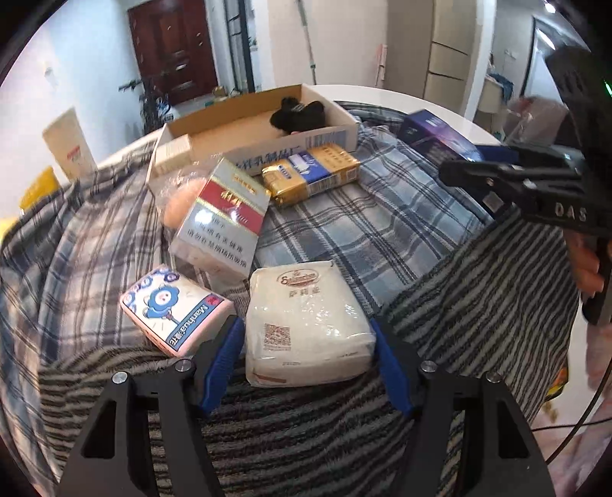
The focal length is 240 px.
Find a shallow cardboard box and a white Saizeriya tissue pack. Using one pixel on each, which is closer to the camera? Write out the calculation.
Shallow cardboard box: pixel (234, 128), depth ≈ 31.0 cm
White Saizeriya tissue pack: pixel (309, 332), depth ≈ 10.3 cm
Depths: 10.3 < 31.0
Closer to the camera: white Saizeriya tissue pack
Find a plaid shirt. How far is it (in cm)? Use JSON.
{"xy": [370, 246], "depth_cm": 18.3}
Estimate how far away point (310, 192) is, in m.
0.207
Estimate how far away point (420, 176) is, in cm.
23.0
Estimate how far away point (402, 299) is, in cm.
12.3
